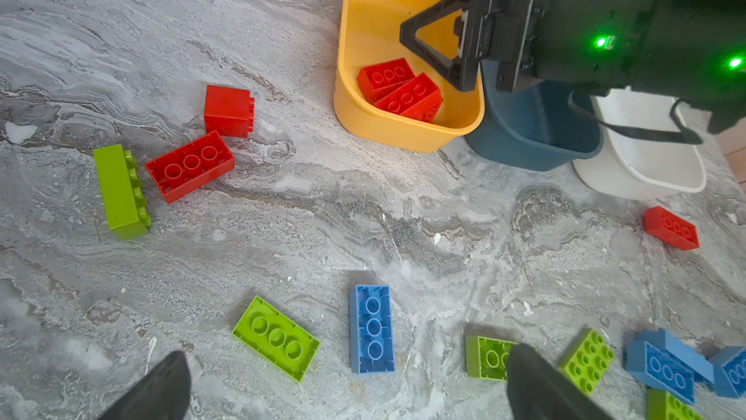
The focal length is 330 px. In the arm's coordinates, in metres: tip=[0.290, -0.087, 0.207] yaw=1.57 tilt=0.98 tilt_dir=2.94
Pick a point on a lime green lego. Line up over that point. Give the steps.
Lime green lego: at (121, 186)
Going straight down, the gripper lands at: (279, 359)
Error right in the image ≈ -0.132 m
Error up in the image ≈ 0.109 m
Image right, in the arm's axes = (cos(yaw), sin(yaw)) = (cos(1.57), sin(1.57)) = (0.001, 1.000)
Image up, in the arm's axes = (-sin(yaw), cos(yaw)) = (-1.000, 0.001)
Move = error right × image right + error up × image up = -0.132 × (0.001, 1.000) + 0.109 × (-1.000, 0.001) = (-0.109, -0.132) m
New position = tip + move = (0.290, -0.087) + (-0.109, -0.132) = (0.181, -0.219) m
Distance to move = √((-0.109)² + (-0.132)²) = 0.171 m
Lined up to begin with (within 0.02 m)? 0.171 ≥ 0.02, so no
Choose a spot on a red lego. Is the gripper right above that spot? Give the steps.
Red lego: at (196, 163)
Going straight down, the gripper lands at: (279, 359)
Error right in the image ≈ -0.087 m
Error up in the image ≈ 0.143 m
Image right, in the arm's axes = (cos(yaw), sin(yaw)) = (cos(1.57), sin(1.57)) = (0.001, 1.000)
Image up, in the arm's axes = (-sin(yaw), cos(yaw)) = (-1.000, 0.001)
Move = error right × image right + error up × image up = -0.087 × (0.001, 1.000) + 0.143 × (-1.000, 0.001) = (-0.143, -0.087) m
New position = tip + move = (0.290, -0.087) + (-0.143, -0.087) = (0.147, -0.174) m
Distance to move = √((-0.143)² + (-0.087)²) = 0.167 m
Lined up (within 0.02 m)? 0.167 ≥ 0.02, so no
